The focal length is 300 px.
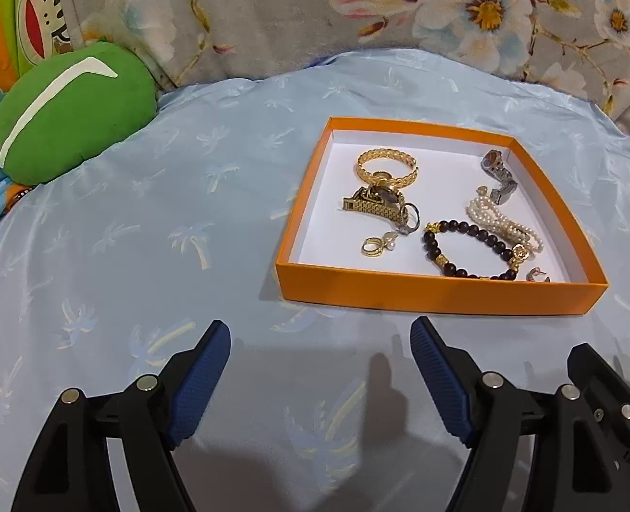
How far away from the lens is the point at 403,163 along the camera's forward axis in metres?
0.263

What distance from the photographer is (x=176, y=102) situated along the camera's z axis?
0.427 metres

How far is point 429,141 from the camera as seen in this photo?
0.276 m

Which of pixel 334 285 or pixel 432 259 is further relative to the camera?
pixel 432 259

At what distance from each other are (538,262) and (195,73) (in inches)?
23.15

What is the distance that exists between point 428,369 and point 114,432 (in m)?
0.100

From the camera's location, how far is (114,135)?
0.377 m

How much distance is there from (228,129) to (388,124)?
0.632ft

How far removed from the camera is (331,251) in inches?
7.57

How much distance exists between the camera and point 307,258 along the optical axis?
7.41 inches

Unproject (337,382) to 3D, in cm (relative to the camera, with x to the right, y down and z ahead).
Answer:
(1.1, 6.1, 13.2)

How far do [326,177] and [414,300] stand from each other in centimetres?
14.7

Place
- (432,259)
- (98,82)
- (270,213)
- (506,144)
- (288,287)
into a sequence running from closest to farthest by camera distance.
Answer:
(288,287)
(432,259)
(270,213)
(506,144)
(98,82)

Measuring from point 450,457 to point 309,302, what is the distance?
0.111 metres

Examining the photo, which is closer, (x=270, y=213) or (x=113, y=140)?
(x=270, y=213)

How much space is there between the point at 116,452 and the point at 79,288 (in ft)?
0.446

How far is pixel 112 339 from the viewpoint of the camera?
0.149 metres

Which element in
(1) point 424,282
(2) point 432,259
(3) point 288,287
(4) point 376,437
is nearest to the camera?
(4) point 376,437

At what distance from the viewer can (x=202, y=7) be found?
333 mm

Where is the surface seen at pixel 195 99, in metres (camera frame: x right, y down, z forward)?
(-0.187, -0.240, 0.386)

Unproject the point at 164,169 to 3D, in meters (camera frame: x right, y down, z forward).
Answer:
(-0.169, -0.094, 0.290)

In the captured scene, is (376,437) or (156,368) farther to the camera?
(156,368)

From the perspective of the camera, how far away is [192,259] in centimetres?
19.4
